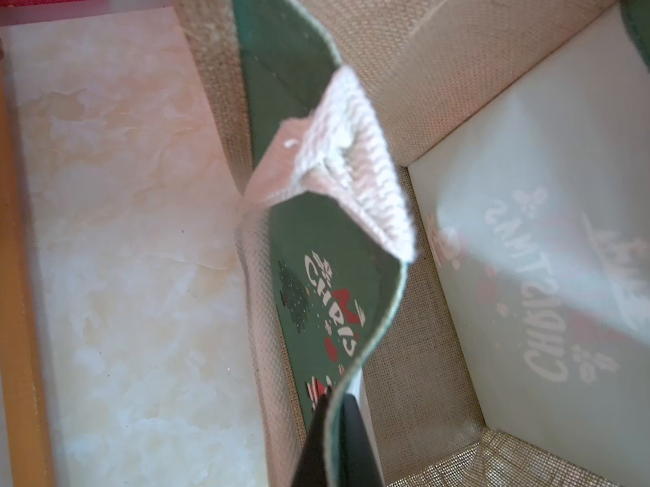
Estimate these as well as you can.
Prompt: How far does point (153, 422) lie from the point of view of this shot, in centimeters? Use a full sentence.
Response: The distance between the lens and point (153, 422) is 25.9cm.

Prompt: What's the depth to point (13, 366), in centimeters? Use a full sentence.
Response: Relative to the camera, point (13, 366) sits at a depth of 23.3cm.

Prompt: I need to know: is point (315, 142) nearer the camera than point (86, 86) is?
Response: Yes.

